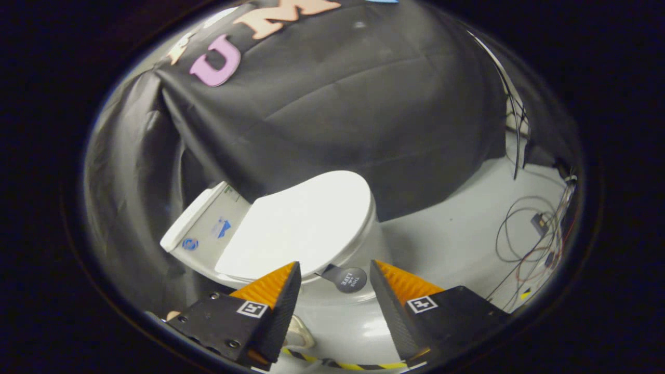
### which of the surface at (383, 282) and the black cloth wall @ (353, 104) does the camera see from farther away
The black cloth wall @ (353, 104)

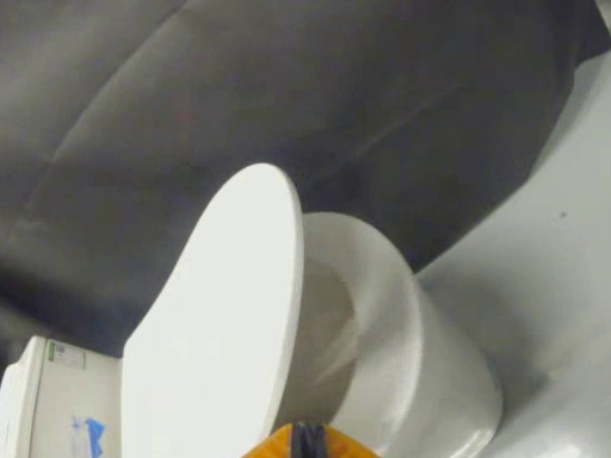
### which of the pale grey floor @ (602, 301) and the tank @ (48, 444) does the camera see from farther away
The pale grey floor

